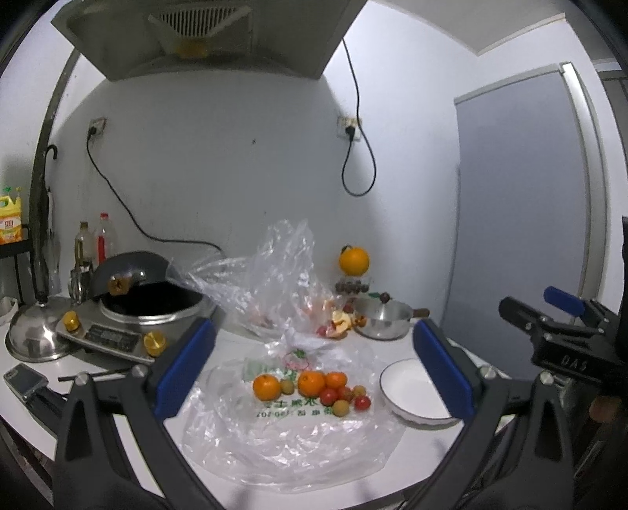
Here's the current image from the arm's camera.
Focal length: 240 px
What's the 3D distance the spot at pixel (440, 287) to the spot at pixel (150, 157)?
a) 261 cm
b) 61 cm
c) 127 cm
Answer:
c
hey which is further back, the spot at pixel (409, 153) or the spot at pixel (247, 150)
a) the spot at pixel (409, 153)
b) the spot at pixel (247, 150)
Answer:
a
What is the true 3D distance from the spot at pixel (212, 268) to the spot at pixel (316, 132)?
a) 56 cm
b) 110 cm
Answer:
a
